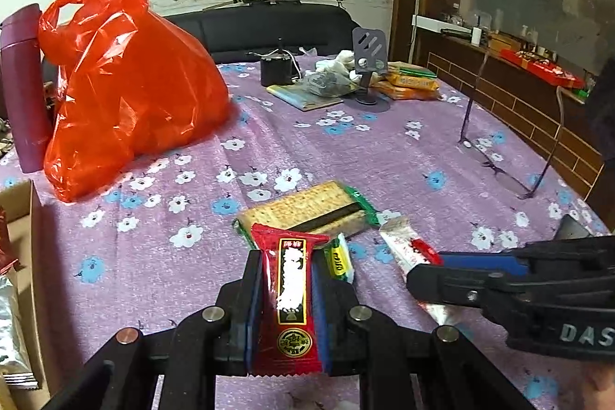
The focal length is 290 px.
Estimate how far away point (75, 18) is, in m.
0.218
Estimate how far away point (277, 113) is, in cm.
40.0
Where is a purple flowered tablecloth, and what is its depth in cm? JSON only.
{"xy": [381, 159], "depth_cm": 30.8}
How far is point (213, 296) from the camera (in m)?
0.175
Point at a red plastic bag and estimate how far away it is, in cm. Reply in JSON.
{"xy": [126, 112], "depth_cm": 25.8}
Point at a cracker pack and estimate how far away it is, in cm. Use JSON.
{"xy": [311, 208], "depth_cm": 21.9}
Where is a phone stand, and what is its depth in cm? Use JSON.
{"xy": [368, 57], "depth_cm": 40.7}
